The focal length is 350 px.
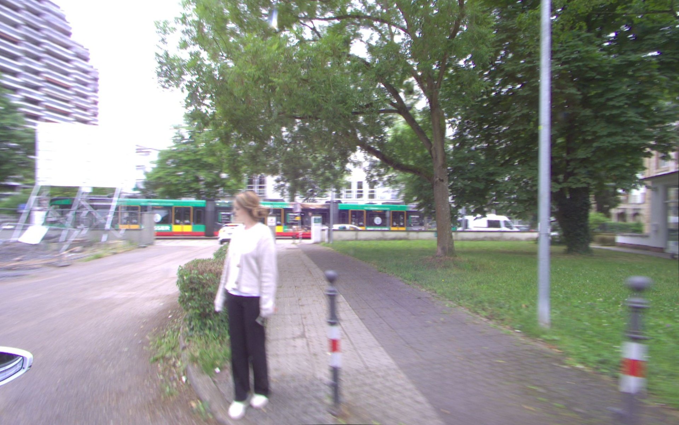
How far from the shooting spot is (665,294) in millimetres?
6224

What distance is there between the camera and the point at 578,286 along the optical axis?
682cm

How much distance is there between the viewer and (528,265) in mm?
10240

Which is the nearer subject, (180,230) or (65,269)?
(65,269)

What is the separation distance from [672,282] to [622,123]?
22.5ft

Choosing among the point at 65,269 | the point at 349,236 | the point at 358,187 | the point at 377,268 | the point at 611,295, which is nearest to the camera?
the point at 611,295

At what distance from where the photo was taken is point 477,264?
1017 cm

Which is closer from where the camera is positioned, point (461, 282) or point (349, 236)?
point (461, 282)

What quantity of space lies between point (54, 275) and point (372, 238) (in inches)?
701

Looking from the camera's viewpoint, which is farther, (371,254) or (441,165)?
(371,254)

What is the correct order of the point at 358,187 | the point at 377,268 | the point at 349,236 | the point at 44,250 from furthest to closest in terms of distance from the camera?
the point at 358,187, the point at 349,236, the point at 44,250, the point at 377,268

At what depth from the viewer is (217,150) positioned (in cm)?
1053

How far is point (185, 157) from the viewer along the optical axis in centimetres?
3737

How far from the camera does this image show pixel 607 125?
11776 millimetres

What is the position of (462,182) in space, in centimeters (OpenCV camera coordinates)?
(489, -137, 1382)

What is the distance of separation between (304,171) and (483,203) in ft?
28.7

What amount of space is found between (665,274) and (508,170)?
6.33 meters

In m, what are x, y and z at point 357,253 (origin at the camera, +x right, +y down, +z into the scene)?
(0.67, 1.33, 13.77)

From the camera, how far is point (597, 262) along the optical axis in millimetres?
11181

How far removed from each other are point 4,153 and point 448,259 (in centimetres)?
2834

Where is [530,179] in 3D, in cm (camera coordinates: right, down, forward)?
(719, -145, 1311)

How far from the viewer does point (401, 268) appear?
30.6ft

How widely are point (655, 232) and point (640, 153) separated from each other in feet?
31.8
